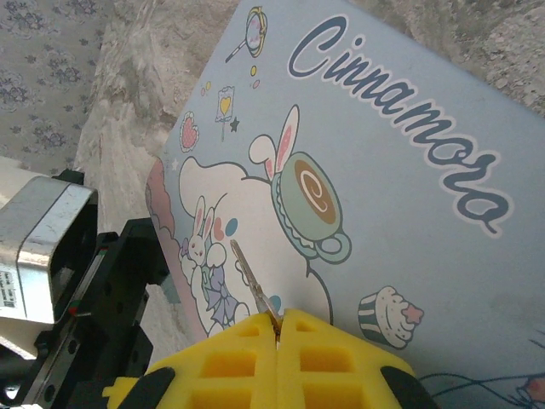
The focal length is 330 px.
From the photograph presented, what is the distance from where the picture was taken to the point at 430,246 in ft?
0.303

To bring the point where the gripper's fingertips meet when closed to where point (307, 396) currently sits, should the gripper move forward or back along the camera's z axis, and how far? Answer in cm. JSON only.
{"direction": "back", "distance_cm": 3.5}

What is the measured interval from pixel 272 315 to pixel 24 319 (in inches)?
3.65

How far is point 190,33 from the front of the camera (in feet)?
1.057

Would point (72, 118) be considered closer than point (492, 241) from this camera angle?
No

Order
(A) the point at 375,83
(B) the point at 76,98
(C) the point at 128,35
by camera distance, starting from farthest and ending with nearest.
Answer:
1. (B) the point at 76,98
2. (C) the point at 128,35
3. (A) the point at 375,83

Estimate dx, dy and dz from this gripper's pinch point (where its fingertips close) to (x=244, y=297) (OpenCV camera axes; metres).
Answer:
(-0.012, -0.001, 0.031)

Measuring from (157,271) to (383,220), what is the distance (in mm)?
142

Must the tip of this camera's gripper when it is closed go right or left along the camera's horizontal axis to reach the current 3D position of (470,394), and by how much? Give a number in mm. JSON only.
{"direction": "right", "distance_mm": 48}

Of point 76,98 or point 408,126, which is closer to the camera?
point 408,126

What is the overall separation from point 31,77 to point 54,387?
22.06 inches

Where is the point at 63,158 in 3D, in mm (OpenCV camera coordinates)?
(-371, -79, 579)

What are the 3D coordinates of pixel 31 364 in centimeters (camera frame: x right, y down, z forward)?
(-8.7, 5.7, 11.8)

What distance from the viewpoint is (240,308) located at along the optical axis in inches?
4.86

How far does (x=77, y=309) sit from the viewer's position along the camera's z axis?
0.450 ft

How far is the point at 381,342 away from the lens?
0.326ft

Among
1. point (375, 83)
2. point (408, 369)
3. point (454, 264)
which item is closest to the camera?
point (408, 369)

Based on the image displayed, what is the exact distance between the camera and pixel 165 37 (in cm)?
36.0

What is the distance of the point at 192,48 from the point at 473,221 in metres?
0.304

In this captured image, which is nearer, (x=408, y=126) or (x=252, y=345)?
(x=252, y=345)

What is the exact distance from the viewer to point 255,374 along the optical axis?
0.062 metres

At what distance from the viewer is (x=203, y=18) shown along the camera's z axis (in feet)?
1.012

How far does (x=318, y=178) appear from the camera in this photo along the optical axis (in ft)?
0.393

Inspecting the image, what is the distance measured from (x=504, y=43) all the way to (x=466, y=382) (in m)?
0.130

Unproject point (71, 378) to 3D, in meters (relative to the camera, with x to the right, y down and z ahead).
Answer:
(-0.082, 0.071, 0.133)

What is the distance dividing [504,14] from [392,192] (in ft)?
0.328

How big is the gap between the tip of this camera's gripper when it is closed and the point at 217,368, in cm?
2.5
